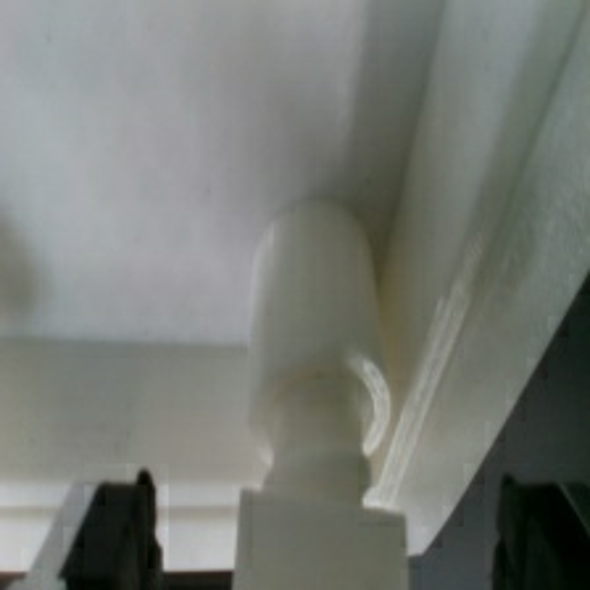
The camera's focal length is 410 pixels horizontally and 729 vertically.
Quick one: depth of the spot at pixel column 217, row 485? 11.1 centimeters
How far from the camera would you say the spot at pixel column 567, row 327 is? 13.6 centimeters
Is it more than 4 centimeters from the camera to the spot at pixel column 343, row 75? yes
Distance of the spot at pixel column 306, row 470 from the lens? 8.5 centimeters
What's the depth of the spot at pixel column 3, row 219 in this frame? 10.0 centimeters
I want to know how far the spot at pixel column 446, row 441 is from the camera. 10.5 centimeters
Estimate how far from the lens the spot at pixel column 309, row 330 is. 9.1 centimeters
